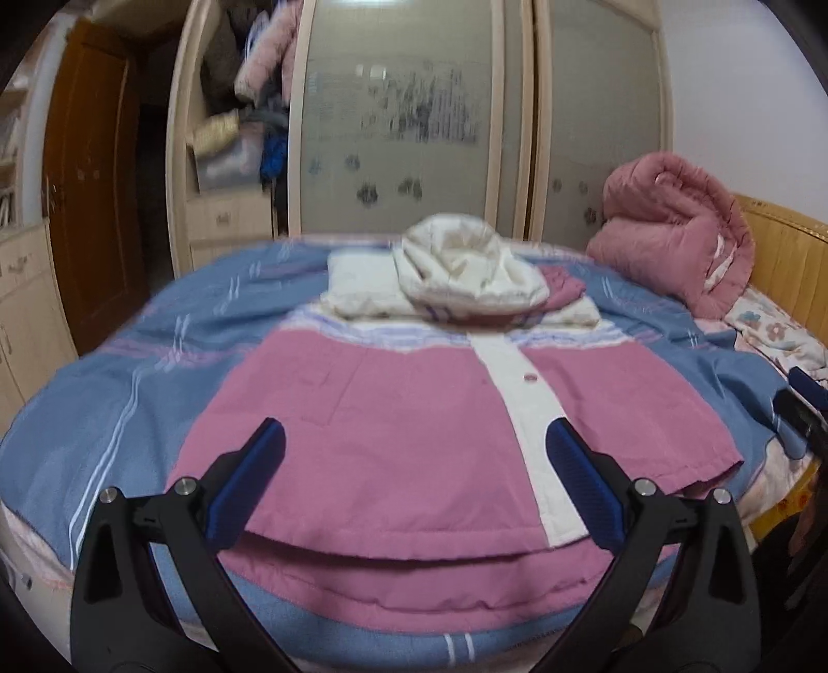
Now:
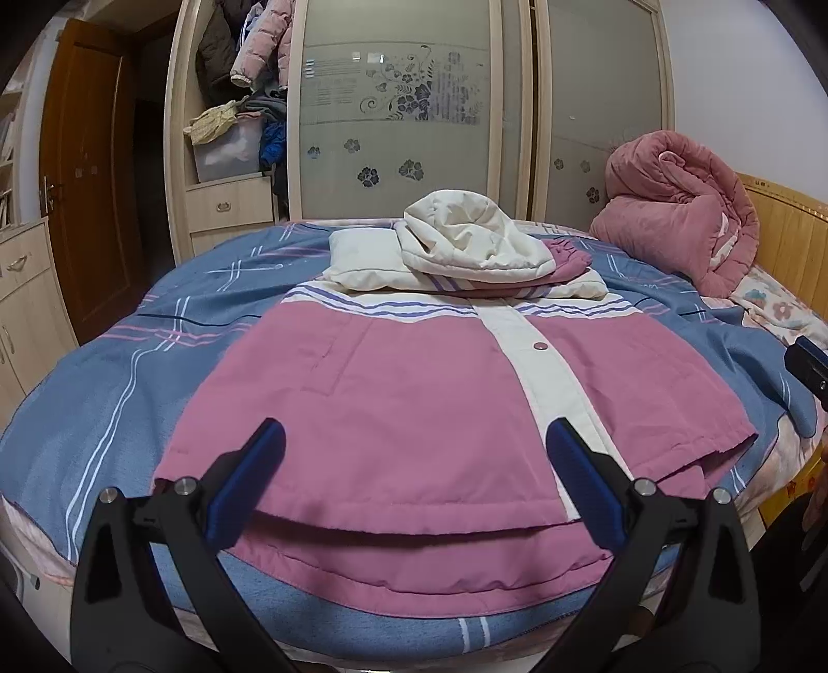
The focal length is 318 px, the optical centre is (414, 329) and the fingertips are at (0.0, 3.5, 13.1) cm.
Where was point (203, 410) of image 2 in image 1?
[206, 436]
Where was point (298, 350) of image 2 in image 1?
[296, 378]
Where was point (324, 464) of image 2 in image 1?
[322, 492]
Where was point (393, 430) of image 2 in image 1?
[386, 461]
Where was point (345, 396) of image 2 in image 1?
[341, 426]
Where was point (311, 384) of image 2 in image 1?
[309, 413]
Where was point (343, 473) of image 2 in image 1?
[339, 501]
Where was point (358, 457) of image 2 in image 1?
[353, 487]
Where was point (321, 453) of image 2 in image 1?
[319, 482]
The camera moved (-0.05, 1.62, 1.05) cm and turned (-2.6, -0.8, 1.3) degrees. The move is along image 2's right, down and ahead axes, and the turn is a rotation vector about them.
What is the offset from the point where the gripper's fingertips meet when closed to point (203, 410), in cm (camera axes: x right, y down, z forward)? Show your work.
In image 1: (206, 436)
Lens distortion: too large to triangulate
Depth by eye ≈ 17.2 cm
Right of the camera ≈ -14.1 cm
Down from the camera ≈ 5.4 cm
From the fingertips = (right, down, depth) − fingertips = (-14.1, 5.4, 17.2) − (0.0, 3.5, 13.1) = (-14.1, 1.9, 4.1) cm
Would closing now pinch that exact spot? no
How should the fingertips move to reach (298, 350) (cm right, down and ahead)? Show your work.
In image 1: (296, 378)
Lens distortion: too large to triangulate
Depth by eye ≈ 26.2 cm
Right of the camera ≈ -10.1 cm
Down from the camera ≈ 1.9 cm
From the fingertips = (right, down, depth) − fingertips = (-10.1, 1.9, 26.2) − (0.0, 3.5, 13.1) = (-10.1, -1.6, 13.1) cm
Would closing now pinch that exact spot? no
